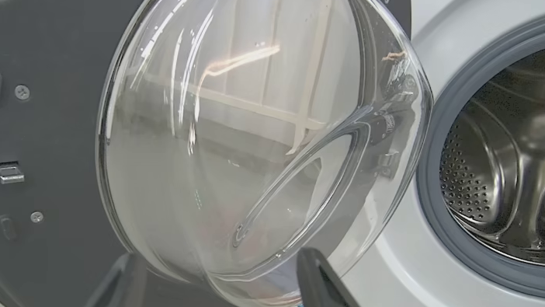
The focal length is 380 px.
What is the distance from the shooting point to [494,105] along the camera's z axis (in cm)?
74.2

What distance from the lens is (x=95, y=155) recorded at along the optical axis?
0.683 feet

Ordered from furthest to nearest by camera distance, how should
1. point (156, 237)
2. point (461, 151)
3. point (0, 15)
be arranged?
1. point (461, 151)
2. point (156, 237)
3. point (0, 15)

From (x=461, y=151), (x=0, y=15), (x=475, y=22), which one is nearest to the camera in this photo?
(x=0, y=15)

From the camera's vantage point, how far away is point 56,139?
0.188 meters

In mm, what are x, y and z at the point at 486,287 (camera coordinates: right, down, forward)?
(279, 177, 508)

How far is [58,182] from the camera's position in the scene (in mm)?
194

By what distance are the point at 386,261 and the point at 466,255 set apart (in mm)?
100

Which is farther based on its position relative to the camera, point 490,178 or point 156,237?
point 490,178

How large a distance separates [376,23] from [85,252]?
0.874 feet

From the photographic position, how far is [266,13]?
0.250 metres

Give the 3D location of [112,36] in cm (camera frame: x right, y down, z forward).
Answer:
(-8.3, -6.1, 19.7)

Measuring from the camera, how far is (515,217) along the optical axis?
2.502 feet

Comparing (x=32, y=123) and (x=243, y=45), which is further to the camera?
(x=243, y=45)

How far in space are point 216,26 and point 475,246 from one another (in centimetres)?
45.5

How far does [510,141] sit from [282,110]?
2.136 feet

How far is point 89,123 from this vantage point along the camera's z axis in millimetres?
201

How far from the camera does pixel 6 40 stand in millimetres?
161

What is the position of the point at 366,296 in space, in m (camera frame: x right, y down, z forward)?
(0.140, 0.214, 0.566)

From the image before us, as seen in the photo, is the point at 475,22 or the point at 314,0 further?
the point at 475,22

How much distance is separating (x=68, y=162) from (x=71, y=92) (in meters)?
0.037

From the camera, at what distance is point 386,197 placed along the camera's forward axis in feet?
1.202

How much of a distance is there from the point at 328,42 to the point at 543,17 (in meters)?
0.275
